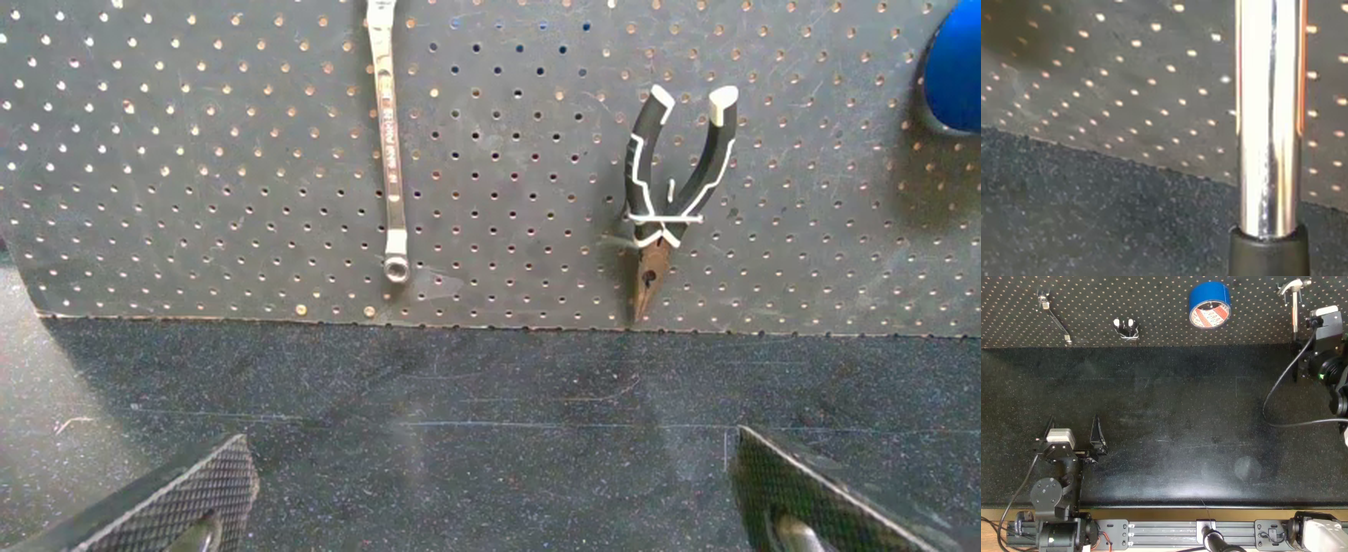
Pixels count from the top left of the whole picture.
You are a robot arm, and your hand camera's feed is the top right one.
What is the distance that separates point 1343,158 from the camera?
0.253 m

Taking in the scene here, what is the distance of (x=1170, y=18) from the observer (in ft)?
0.717

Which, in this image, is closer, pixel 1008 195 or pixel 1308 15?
pixel 1308 15

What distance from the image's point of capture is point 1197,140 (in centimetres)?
29.8

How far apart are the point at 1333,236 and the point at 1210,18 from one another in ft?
0.498

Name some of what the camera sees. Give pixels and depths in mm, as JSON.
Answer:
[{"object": "chrome shaft", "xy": [1269, 55], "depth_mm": 78}]

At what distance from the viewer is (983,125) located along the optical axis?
39.8 cm

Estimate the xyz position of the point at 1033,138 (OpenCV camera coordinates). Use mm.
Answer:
(-84, 1, 382)

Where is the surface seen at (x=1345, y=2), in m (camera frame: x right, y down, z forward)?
(0.060, -0.045, 0.173)

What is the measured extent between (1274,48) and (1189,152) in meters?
0.237

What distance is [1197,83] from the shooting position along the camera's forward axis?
251 millimetres

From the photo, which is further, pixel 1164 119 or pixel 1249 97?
pixel 1164 119

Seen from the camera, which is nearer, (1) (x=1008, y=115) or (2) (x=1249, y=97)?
(2) (x=1249, y=97)

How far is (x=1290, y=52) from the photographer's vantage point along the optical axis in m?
0.078

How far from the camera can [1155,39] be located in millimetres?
235

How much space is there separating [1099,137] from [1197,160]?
0.064 m

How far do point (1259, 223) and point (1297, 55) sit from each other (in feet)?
0.087

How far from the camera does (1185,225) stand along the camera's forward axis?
32.2 centimetres
